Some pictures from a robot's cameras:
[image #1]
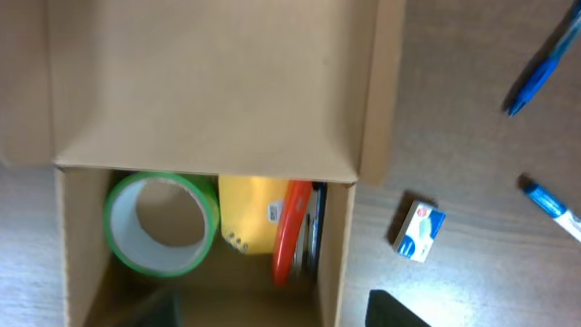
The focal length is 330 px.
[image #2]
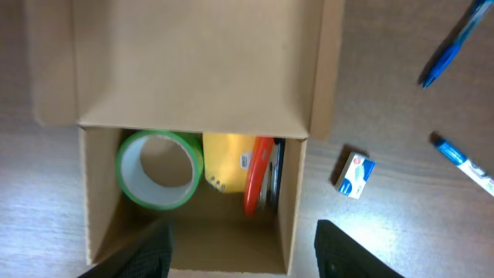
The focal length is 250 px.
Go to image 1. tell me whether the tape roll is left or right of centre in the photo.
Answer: left
